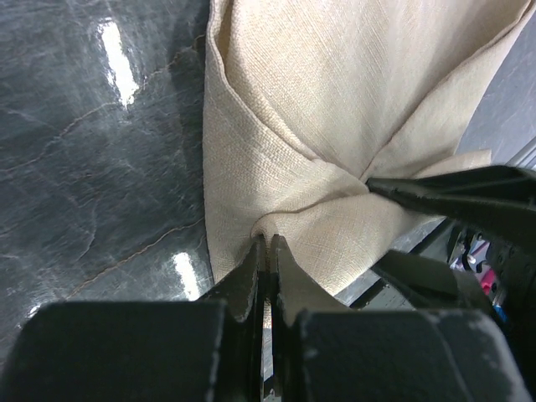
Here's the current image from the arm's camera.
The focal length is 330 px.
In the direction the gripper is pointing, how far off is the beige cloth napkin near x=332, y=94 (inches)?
2.2

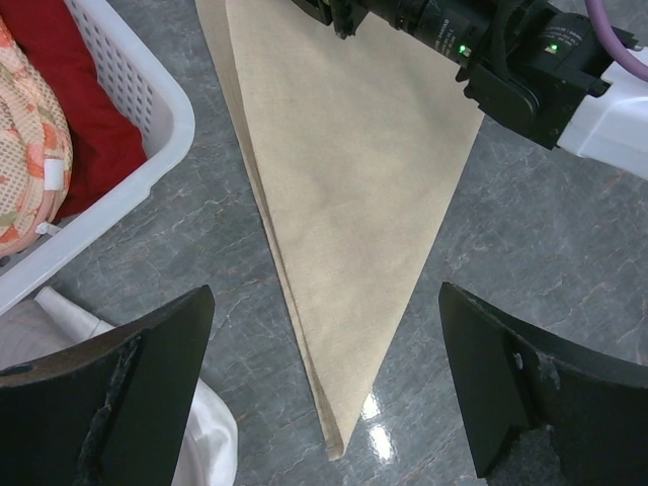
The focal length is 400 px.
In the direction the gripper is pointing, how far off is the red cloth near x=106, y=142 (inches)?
6.7

